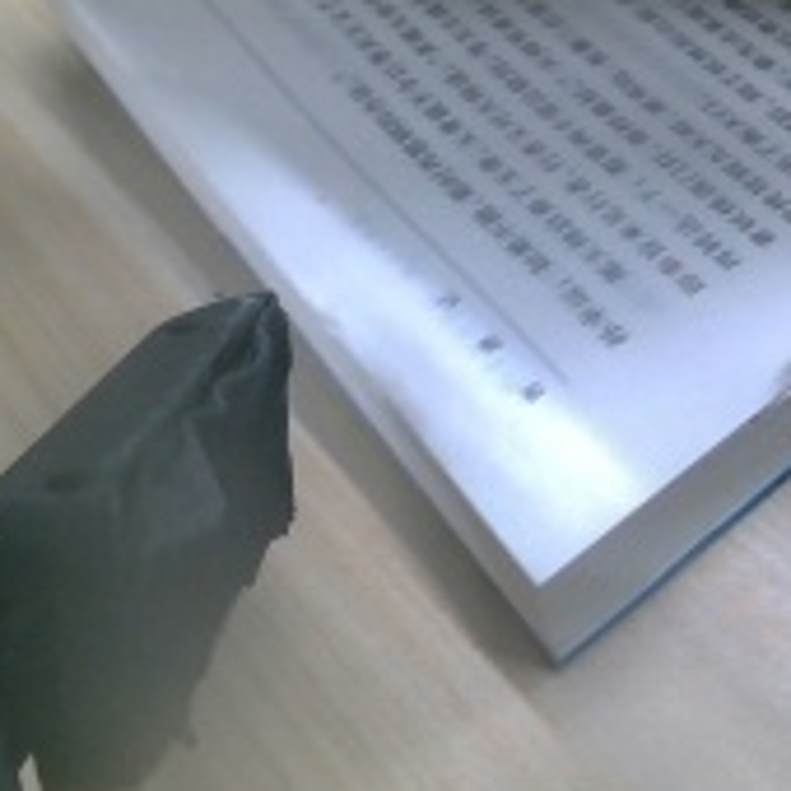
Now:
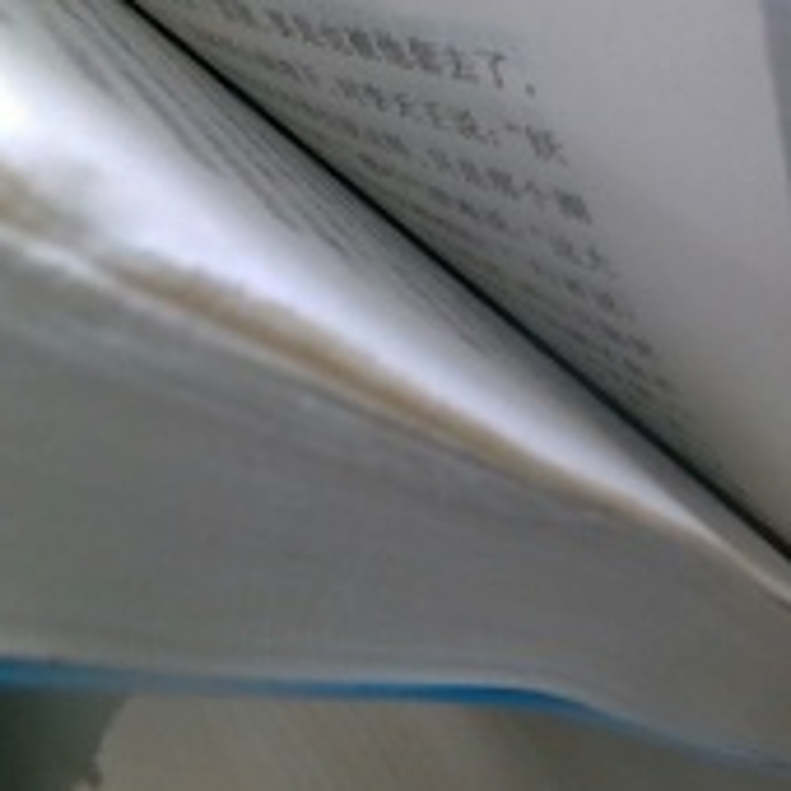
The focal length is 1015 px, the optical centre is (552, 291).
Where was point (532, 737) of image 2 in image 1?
hidden
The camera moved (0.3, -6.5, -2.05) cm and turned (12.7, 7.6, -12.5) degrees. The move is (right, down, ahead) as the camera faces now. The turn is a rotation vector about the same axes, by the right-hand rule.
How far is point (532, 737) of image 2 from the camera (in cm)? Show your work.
In image 1: hidden, so can't triangulate
Depth ≈ 19.2 cm
